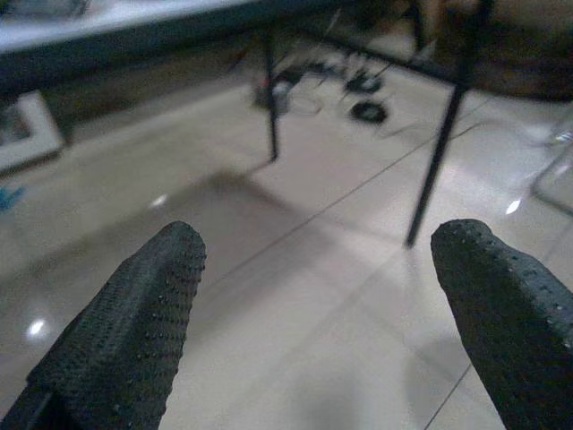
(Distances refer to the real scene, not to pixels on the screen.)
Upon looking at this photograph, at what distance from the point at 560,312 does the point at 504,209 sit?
48.30 inches

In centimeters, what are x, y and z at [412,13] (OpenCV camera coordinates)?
(23.2, -37.5, 66.9)

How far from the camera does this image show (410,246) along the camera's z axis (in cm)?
101.2

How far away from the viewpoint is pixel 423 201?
35.71 inches

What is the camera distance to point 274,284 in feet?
3.051

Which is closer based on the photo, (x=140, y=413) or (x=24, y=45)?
(x=140, y=413)

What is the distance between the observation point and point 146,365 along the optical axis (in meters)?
0.067

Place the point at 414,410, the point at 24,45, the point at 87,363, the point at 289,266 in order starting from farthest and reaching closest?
the point at 289,266 > the point at 414,410 > the point at 24,45 > the point at 87,363

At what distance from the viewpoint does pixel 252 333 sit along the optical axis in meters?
0.838

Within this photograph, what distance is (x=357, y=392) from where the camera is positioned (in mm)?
744

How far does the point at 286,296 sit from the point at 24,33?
0.784 m

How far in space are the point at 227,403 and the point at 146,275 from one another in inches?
30.02

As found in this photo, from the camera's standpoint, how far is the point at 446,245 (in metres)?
0.092

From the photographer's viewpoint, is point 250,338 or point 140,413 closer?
point 140,413

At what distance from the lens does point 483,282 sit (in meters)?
0.075

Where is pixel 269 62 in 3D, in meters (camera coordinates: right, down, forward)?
(-0.052, -0.455, 1.075)

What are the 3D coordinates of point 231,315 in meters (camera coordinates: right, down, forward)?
(-0.135, 0.240, 0.870)

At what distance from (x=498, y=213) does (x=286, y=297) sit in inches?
27.82

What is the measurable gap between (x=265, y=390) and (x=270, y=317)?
166 mm

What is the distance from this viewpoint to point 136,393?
0.064 metres

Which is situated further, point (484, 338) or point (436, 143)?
point (436, 143)

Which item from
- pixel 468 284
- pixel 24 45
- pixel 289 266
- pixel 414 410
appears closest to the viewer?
pixel 468 284

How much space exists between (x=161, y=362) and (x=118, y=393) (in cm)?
1.4
